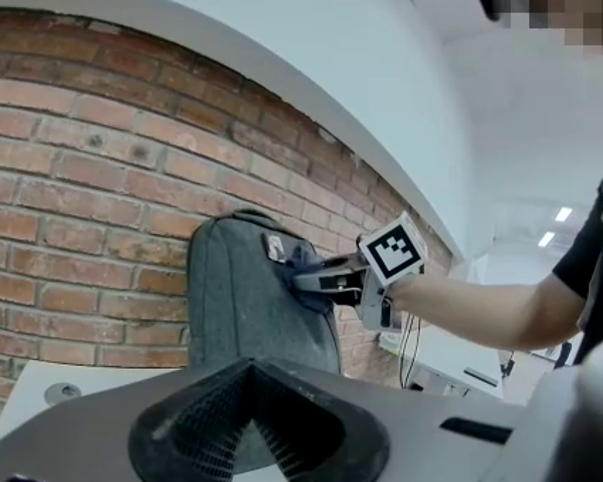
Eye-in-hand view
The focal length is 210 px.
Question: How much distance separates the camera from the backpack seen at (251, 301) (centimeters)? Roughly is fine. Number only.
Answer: 28

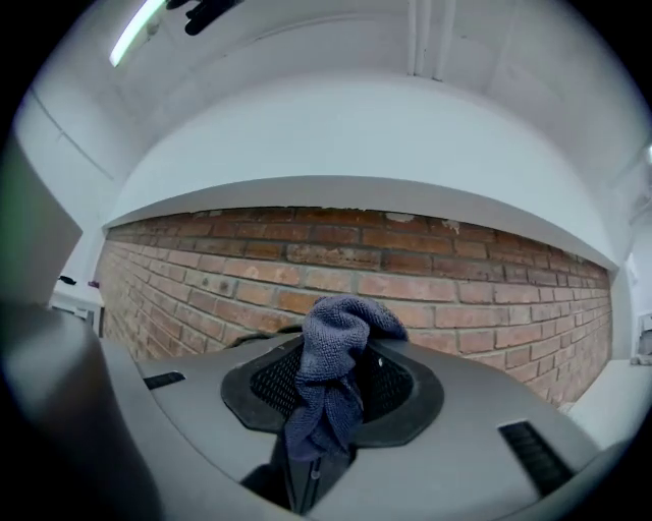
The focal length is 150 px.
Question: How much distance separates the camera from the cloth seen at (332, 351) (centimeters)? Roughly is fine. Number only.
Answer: 8

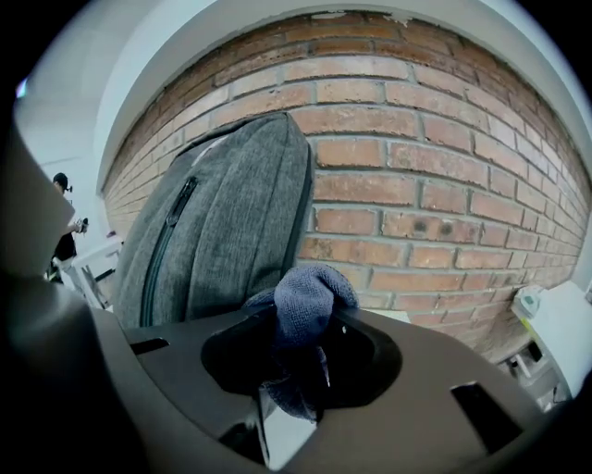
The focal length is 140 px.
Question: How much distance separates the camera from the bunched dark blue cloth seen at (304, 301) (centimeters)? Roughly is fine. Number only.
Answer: 8

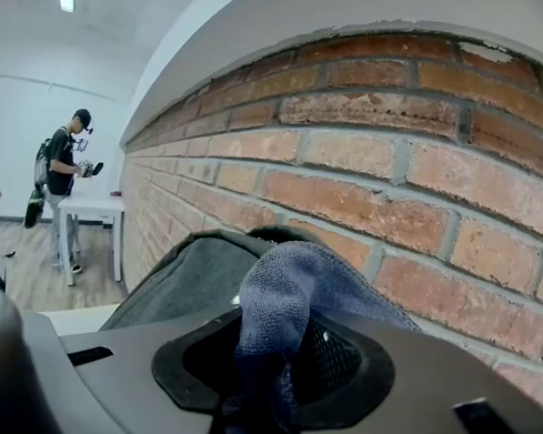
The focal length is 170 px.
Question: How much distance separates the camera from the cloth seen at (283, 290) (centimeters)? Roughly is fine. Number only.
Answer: 8

